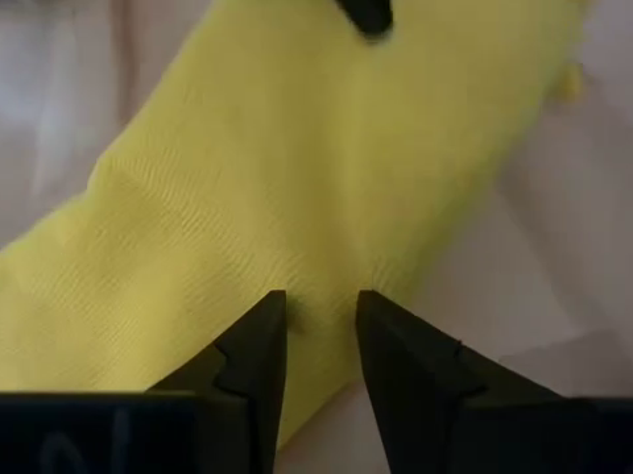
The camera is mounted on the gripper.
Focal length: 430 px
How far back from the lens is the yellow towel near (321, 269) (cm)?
12.1 centimeters

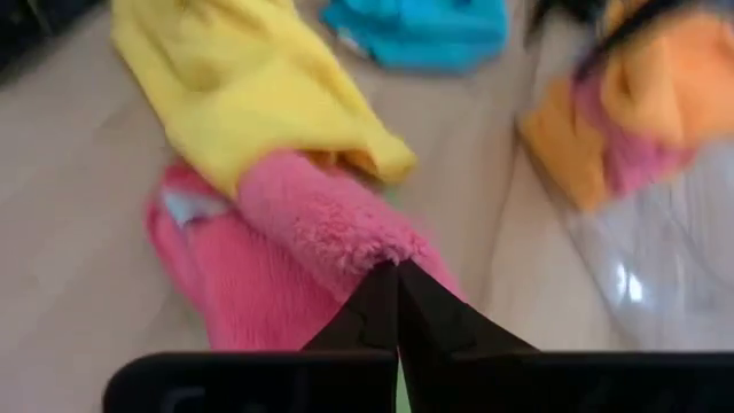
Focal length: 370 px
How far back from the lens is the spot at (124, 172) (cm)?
21.6 centimeters

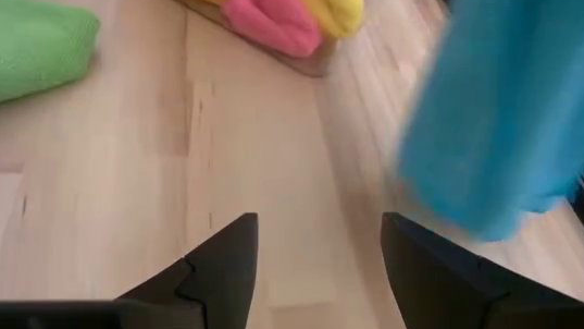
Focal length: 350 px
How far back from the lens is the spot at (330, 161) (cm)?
28.6 centimeters

